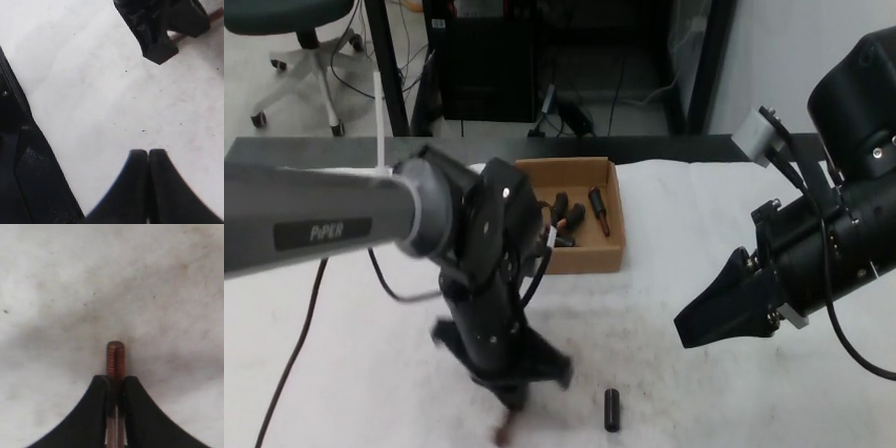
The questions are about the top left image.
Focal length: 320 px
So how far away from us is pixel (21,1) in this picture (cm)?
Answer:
57.0 cm
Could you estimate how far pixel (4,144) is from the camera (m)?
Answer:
0.518 m
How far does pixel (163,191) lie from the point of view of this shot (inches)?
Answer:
3.4 in
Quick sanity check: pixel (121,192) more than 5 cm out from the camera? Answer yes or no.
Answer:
yes
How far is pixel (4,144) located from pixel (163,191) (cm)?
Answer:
46.6 cm
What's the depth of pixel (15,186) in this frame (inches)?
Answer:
18.9 in
